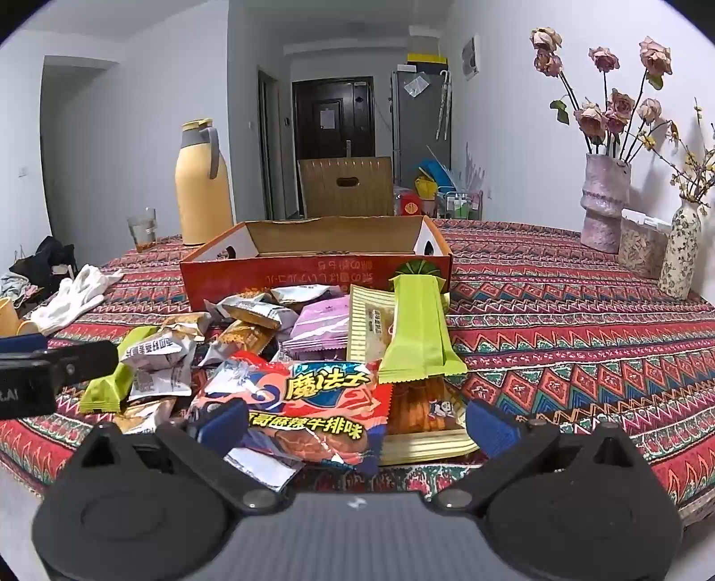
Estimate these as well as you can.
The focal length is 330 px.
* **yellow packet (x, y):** (369, 322)
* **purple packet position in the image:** (317, 329)
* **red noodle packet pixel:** (313, 402)
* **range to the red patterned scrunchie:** Not in view.
